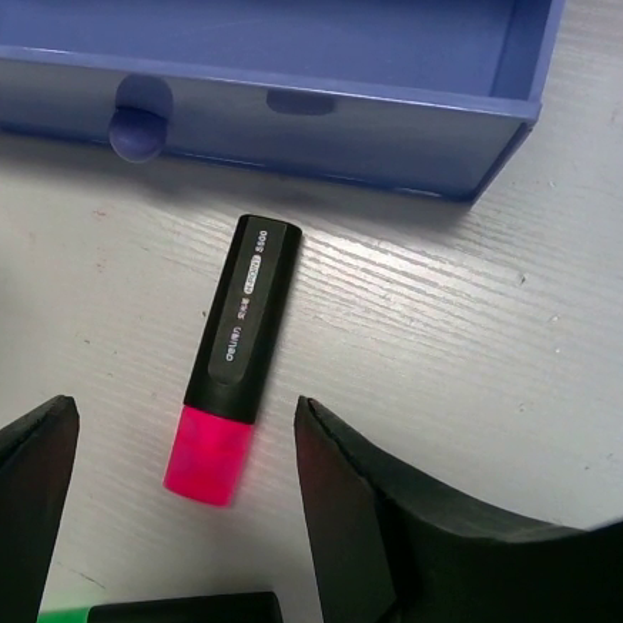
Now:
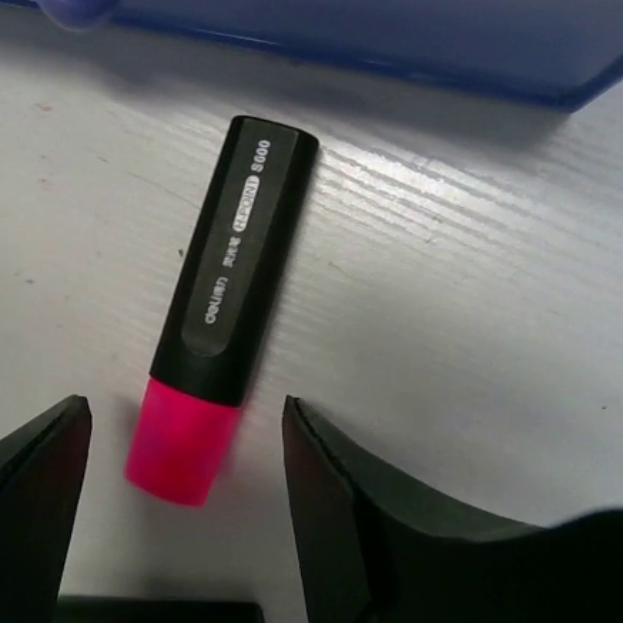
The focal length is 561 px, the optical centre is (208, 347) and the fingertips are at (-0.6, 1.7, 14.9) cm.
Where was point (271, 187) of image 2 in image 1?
[270, 262]
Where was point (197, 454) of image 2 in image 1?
[221, 463]
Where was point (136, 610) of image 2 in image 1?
[174, 605]
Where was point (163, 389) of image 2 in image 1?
[194, 413]
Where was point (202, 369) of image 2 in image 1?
[224, 396]
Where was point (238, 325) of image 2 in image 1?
[251, 361]
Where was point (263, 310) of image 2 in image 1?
[268, 349]
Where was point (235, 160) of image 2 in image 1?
[244, 245]
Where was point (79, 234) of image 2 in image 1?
[125, 304]
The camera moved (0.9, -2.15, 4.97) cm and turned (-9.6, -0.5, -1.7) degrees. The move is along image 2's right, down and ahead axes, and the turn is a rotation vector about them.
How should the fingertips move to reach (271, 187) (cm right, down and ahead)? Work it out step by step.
In image 1: (270, 262)
Lens distortion: small
Corrected for the turn = (270, 262) rotated by (9.6, 0.5, 1.7) degrees = (282, 164)
Parallax in y = 164 - 187 = -23 px
Pixels from centre = 164 - 347 = -183 px
Depth = (focal length × move down - pixels from centre × move ahead) / parallax = (561 × (-2.15) - (-183) × 4.97) / (-23) = (-1206.15 - (-909.51)) / (-23) = -296.64 / (-23) = 12.9 cm
Right of the camera = (x - centre x) × depth / focal length = (271 - 208) × 12.9 / 561 = 1.4 cm
Down from the camera = (y - centre y) × depth / focal length = (187 - 347) × 12.9 / 561 = -3.7 cm
Offset = (right, down, depth) - fingertips = (1.4, -3.7, 12.9) - (-0.6, 1.7, 14.9) = (2.0, -5.4, -2.0) cm
Between the fingers? no
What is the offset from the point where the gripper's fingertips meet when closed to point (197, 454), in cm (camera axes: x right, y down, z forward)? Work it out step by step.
In image 1: (221, 463)
Lens distortion: small
Corrected for the turn = (221, 463) rotated by (9.6, 0.5, 1.7) degrees = (224, 368)
Parallax in y = 368 - 454 = -86 px
Pixels from centre = 368 - 347 = 21 px
Depth = (focal length × move down - pixels from centre × move ahead) / parallax = (561 × (-2.15) - 21 × 4.97) / (-86) = (-1206.15 - 104.37) / (-86) = -1310.52 / (-86) = 15.2 cm
Right of the camera = (x - centre x) × depth / focal length = (197 - 208) × 15.2 / 561 = -0.3 cm
Down from the camera = (y - centre y) × depth / focal length = (454 - 347) × 15.2 / 561 = 2.9 cm
Offset = (right, down, depth) - fingertips = (-0.3, 2.9, 15.2) - (-0.6, 1.7, 14.9) = (0.3, 1.2, 0.3) cm
Between the fingers? yes
